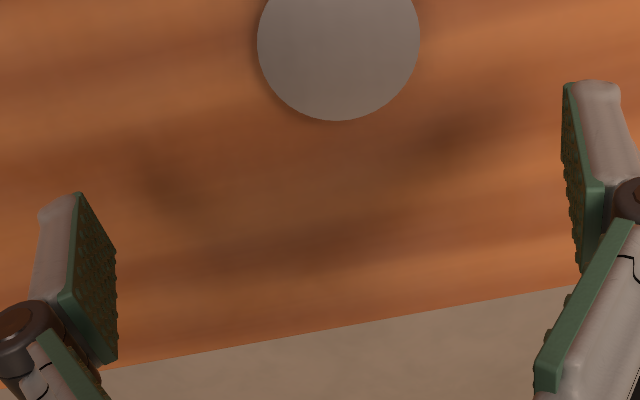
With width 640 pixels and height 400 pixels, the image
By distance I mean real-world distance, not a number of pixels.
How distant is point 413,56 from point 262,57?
5.3cm

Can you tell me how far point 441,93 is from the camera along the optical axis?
20.6cm

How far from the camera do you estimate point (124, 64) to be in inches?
7.67

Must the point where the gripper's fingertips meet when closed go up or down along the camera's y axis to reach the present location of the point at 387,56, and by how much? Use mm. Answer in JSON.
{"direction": "up", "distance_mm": 42}

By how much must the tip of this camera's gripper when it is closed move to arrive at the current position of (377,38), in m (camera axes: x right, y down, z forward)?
(0.019, -0.047, 0.023)

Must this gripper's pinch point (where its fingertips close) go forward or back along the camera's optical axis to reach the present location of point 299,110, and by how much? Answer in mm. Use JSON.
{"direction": "forward", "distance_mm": 38}

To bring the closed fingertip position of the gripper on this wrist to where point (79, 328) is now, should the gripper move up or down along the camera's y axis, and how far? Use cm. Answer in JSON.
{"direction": "down", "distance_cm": 3.8}

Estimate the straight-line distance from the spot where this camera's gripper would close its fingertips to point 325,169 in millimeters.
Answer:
65

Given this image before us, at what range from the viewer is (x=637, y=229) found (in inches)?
3.74

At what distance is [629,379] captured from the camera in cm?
8.1

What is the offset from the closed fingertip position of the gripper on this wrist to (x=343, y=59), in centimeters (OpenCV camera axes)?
(0.8, -4.1, 2.7)

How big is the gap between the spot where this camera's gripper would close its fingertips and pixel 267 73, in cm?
5.0

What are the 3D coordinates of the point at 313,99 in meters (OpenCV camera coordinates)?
(-0.002, -0.037, 0.193)

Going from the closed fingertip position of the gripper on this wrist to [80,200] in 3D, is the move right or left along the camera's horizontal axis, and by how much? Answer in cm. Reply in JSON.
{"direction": "left", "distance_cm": 7.0}

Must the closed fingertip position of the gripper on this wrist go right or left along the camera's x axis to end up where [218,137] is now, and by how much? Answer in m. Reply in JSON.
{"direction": "left", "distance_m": 0.041}

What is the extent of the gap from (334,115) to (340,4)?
0.040 m

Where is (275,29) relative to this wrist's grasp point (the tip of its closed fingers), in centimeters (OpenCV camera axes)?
(-1.5, -4.9, 2.0)

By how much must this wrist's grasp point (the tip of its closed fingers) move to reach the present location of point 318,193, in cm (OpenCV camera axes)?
(-0.1, 0.5, 7.2)

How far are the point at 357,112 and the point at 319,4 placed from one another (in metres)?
0.041

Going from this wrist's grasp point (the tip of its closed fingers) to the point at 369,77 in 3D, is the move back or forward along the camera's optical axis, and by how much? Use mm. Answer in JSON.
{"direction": "forward", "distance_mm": 31}
